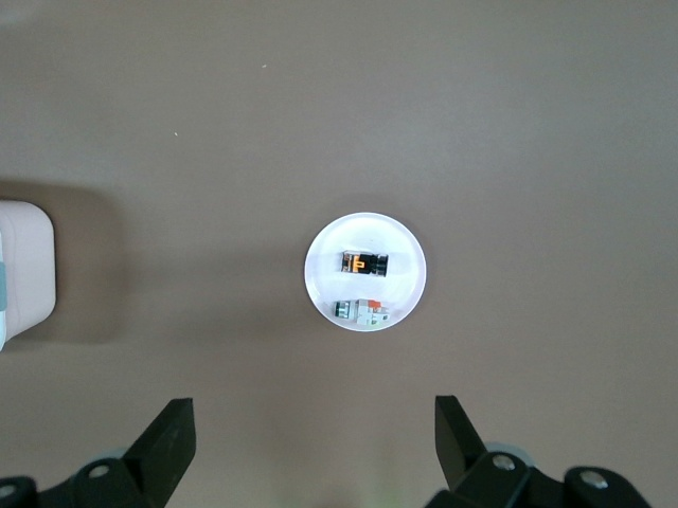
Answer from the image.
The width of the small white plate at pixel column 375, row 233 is 18.3 centimetres.
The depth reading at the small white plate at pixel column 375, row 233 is 62.9 centimetres.
